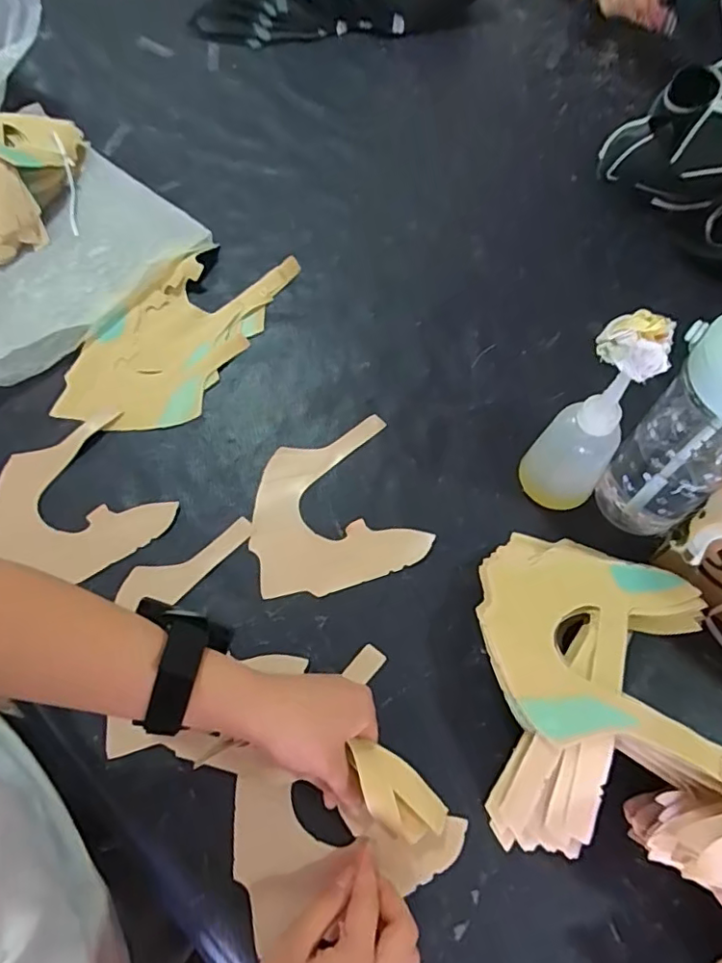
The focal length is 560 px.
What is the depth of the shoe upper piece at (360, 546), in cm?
51.1
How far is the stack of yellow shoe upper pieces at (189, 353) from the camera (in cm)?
59.3
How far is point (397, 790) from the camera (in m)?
0.372
